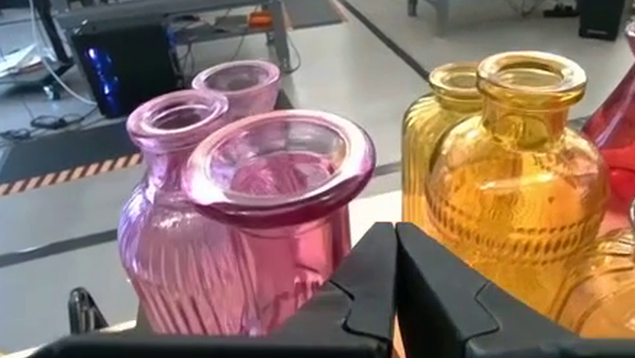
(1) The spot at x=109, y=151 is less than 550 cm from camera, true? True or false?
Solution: true
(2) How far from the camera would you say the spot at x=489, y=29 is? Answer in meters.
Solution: Estimated at 3.435 m.
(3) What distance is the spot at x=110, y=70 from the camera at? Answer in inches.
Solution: 106.0 in or so.
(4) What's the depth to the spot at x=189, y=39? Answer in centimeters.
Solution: That's 300.4 cm.
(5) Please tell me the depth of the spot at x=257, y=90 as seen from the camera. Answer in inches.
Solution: 7.5 in or so.
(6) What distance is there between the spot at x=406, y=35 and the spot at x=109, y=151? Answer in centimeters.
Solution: Approximately 224.3 cm.
